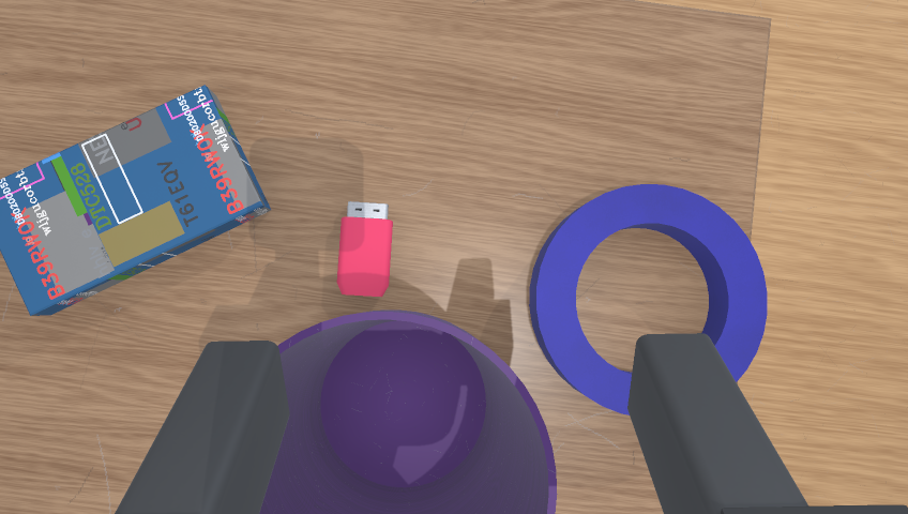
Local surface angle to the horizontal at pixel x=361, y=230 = 0°
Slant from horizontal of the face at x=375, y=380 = 0°
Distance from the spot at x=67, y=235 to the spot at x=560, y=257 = 24.0 cm
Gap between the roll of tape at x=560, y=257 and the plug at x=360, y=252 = 7.3 cm
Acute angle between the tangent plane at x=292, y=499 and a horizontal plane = 88°
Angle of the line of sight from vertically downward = 4°
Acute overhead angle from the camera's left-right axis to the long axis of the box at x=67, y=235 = 26°
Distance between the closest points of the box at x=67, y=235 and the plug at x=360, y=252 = 3.7 cm
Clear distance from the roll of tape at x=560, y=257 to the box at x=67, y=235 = 14.0 cm
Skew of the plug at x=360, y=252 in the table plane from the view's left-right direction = 87°
